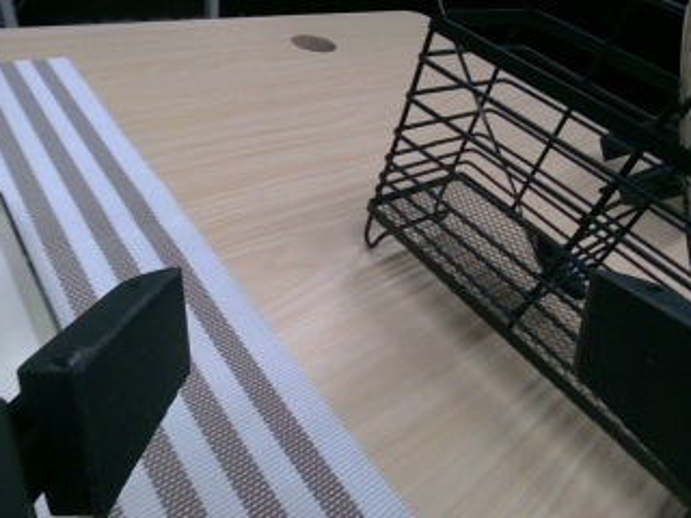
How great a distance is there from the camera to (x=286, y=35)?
0.509m

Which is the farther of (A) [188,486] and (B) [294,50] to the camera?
(B) [294,50]

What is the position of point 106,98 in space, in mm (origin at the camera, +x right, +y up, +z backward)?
(-177, 120, -345)

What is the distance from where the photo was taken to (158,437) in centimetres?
17.5

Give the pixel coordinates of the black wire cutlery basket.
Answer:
(575,203)

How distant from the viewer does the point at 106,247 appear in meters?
0.238

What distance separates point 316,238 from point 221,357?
0.097 m

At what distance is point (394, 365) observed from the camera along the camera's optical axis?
22.0 centimetres

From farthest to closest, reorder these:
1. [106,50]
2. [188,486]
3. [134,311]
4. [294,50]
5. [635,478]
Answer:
[294,50]
[106,50]
[635,478]
[188,486]
[134,311]

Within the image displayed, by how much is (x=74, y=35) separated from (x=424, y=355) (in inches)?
16.44

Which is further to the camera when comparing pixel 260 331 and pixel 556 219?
pixel 556 219

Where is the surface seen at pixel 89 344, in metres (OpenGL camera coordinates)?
(-0.035, -0.012, -0.064)

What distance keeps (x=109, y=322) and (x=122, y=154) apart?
0.264m

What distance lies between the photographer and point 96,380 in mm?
63

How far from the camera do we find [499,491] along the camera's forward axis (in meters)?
0.186

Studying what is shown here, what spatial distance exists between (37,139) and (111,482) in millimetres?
299

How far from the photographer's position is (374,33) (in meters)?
0.574

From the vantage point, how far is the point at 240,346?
21.1cm
